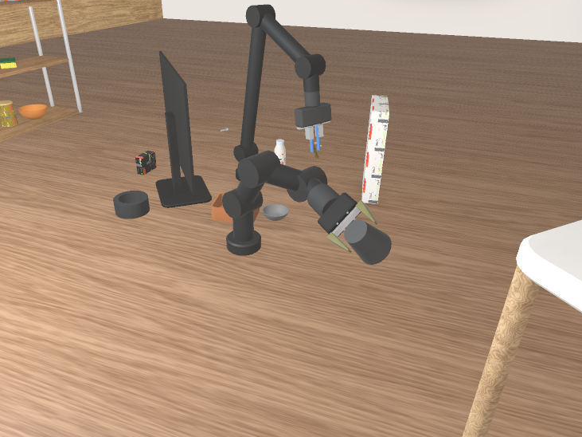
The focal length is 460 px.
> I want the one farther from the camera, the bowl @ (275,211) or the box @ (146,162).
The box.
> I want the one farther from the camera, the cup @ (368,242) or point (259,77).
Point (259,77).
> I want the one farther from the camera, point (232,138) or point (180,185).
Point (232,138).
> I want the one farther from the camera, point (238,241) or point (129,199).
Point (129,199).
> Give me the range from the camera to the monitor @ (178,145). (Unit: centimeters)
About 150 centimeters.
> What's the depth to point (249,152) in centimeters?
About 166 centimeters.
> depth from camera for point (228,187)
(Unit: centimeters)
About 167 centimeters.
